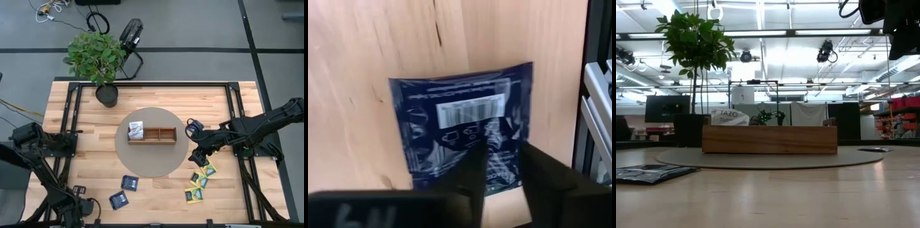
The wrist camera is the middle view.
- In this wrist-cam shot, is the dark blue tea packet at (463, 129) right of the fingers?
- no
